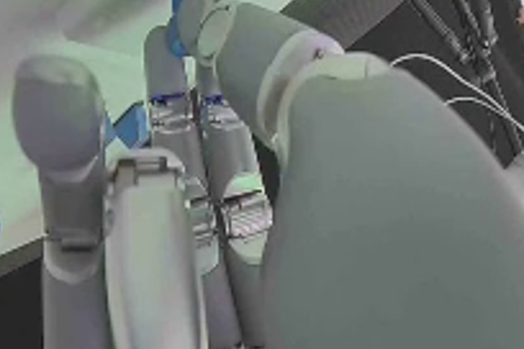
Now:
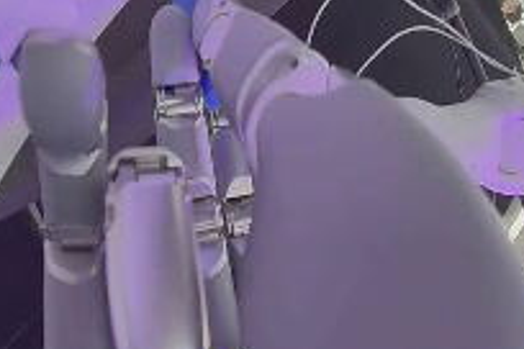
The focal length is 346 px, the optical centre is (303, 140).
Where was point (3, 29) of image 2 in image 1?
[116, 102]
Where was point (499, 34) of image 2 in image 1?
out of view
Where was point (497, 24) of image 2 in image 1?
out of view
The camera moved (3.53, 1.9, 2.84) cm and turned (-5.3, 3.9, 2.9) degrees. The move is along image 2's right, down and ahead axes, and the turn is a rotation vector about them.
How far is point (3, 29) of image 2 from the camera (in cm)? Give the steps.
Match in image 1: (116, 102)
Lens distortion: too large to triangulate
Estimated depth ≈ 13.4 cm
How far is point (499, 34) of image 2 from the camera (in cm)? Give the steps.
Match in image 1: out of view, so can't triangulate
Estimated depth ≈ 137.8 cm
